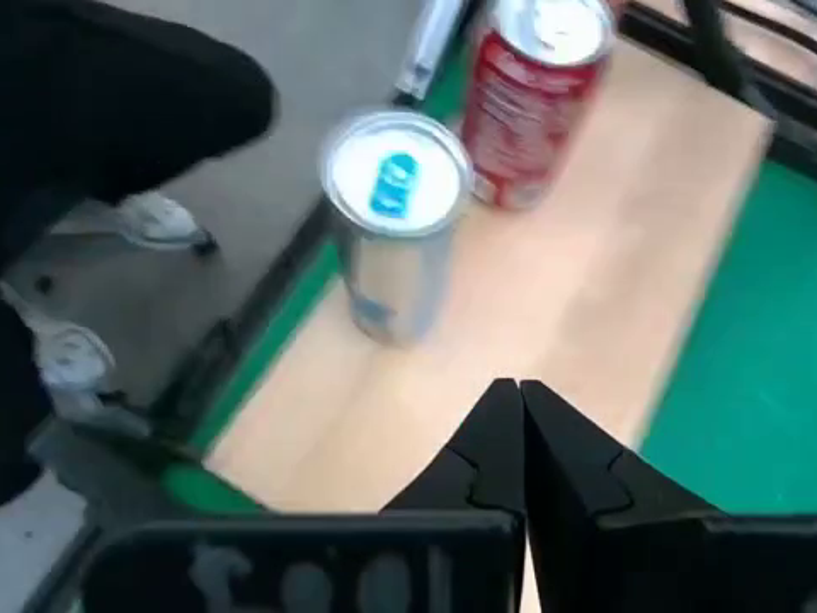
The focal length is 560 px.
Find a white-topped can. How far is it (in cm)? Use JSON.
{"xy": [394, 162], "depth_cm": 18.9}
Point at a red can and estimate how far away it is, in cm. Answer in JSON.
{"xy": [545, 45], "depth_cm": 23.5}
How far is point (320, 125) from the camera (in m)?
1.286
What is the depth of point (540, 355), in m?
0.315
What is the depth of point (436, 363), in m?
0.307
